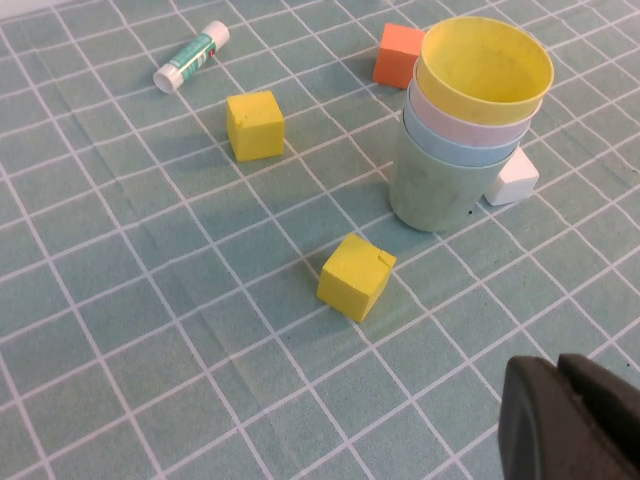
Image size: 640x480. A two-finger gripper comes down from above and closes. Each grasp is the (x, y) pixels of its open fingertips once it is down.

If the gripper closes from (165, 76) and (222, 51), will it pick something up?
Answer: No

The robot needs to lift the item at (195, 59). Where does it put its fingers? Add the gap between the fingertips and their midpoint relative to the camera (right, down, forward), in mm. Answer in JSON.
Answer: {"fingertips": [[168, 47], [221, 80]], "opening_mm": 57, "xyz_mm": [-105, -152, 507]}

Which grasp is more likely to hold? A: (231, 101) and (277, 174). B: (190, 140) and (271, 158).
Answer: A

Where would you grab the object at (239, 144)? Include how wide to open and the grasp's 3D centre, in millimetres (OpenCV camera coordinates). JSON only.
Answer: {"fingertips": [[215, 142], [289, 130]], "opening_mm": 58, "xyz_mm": [-52, -84, 462]}

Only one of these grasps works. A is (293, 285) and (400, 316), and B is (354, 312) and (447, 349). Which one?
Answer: A

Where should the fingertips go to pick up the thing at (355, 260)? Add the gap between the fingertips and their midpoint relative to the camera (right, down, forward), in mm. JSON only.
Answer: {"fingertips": [[315, 264], [391, 309]], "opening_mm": 58, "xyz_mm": [20, 26, 398]}

